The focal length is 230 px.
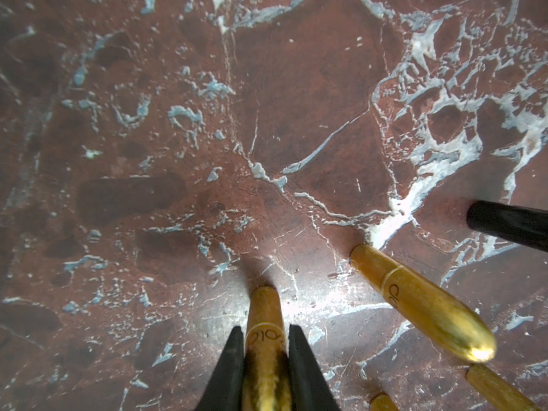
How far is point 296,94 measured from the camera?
12.4 centimetres

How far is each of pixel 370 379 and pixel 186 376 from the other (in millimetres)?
126

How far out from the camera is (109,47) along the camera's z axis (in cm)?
10.4

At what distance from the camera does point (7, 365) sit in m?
0.118

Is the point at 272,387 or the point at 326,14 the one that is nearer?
the point at 272,387

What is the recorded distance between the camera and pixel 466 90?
14.4 cm

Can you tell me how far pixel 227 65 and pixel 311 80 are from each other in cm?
4.5

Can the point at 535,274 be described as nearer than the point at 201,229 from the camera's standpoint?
No

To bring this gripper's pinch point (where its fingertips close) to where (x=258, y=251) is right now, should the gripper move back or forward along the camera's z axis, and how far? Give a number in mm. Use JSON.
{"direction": "forward", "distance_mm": 39}

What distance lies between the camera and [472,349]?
0.263ft

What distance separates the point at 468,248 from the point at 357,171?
100 mm

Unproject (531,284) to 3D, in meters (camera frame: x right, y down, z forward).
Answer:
(0.195, 0.056, 0.182)

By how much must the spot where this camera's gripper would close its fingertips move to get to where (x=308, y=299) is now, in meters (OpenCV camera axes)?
(0.025, 0.005, 0.051)

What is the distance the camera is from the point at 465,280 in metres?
0.169

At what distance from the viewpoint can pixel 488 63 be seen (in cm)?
14.4

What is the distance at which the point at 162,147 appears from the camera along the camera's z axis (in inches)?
4.55

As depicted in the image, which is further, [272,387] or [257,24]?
[257,24]

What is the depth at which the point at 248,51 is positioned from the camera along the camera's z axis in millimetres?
116

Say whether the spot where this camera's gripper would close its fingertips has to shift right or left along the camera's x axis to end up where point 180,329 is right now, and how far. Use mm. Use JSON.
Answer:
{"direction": "left", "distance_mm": 52}

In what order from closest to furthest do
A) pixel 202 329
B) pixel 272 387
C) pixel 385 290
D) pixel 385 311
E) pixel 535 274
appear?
1. pixel 272 387
2. pixel 385 290
3. pixel 202 329
4. pixel 385 311
5. pixel 535 274

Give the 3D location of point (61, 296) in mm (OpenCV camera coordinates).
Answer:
(-113, 45, 118)

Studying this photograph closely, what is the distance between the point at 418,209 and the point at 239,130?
121 millimetres

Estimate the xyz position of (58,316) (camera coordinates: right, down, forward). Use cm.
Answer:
(-11.5, 5.6, 11.9)

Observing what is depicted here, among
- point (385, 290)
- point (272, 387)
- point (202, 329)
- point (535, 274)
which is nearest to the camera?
point (272, 387)

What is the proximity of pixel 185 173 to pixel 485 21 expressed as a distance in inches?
7.55

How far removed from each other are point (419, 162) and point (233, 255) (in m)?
0.125

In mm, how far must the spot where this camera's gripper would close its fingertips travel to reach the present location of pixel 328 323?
72
